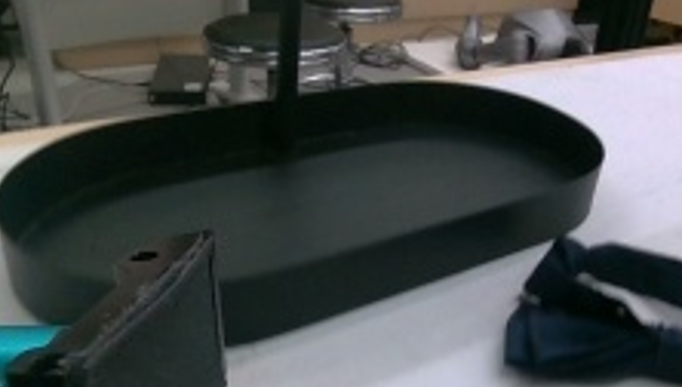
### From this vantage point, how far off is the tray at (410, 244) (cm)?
Approximately 26.4 centimetres

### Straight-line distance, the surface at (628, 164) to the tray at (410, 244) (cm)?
Approximately 21.7 centimetres

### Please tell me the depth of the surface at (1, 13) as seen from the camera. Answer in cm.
Approximately 269.6 centimetres

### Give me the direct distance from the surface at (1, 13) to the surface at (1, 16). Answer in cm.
Approximately 1.2 centimetres

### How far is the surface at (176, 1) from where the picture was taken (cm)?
Approximately 194.0 centimetres

